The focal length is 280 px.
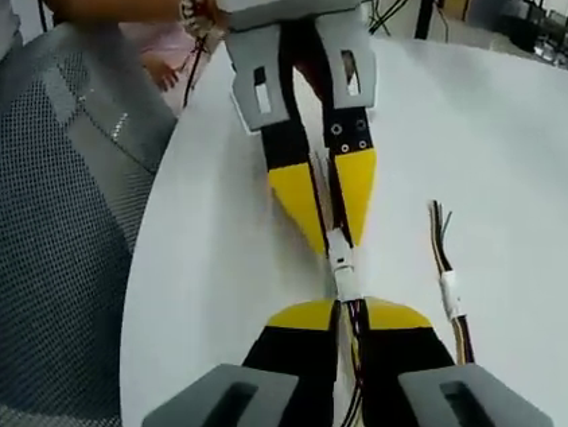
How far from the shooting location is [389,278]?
0.179 metres

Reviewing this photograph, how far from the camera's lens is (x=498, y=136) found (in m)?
0.261

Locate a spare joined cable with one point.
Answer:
(450, 292)

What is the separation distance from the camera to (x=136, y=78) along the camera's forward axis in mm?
265

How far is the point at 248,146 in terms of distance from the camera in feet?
0.891

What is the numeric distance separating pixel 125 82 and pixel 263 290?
25.0 centimetres

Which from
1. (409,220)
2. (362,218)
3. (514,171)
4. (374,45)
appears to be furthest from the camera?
(374,45)

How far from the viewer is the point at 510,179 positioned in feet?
0.718

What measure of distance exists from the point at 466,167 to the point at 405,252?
124 mm

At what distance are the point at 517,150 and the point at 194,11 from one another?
364mm

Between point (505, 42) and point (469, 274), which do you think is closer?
point (469, 274)

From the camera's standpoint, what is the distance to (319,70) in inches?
5.81

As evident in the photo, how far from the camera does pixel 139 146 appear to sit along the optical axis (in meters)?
0.267

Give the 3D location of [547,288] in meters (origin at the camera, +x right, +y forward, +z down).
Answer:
(0.199, 0.148, 0.070)

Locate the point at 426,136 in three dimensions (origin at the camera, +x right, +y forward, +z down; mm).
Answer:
(148, 266, -80)

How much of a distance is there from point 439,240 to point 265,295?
13.0 centimetres

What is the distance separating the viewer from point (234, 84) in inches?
5.62

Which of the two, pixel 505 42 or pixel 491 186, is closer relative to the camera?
pixel 491 186
